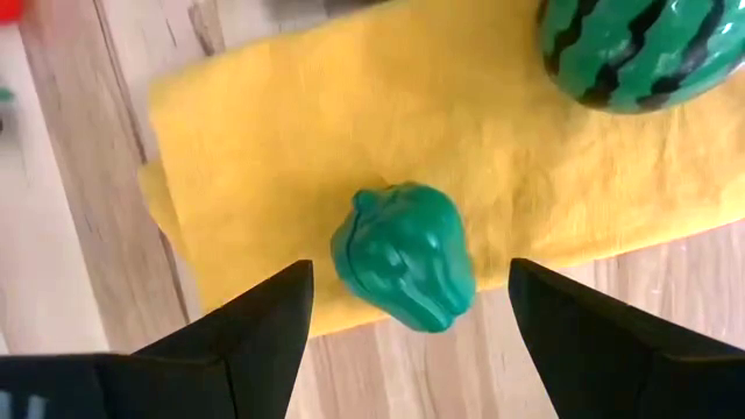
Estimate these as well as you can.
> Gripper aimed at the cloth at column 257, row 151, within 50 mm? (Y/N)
N
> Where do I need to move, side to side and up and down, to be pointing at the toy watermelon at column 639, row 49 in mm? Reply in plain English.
For the TCP to aim directly at the toy watermelon at column 639, row 49, the required in-plane correction is 57 mm to the right and 61 mm up.
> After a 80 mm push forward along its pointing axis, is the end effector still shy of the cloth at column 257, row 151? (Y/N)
N
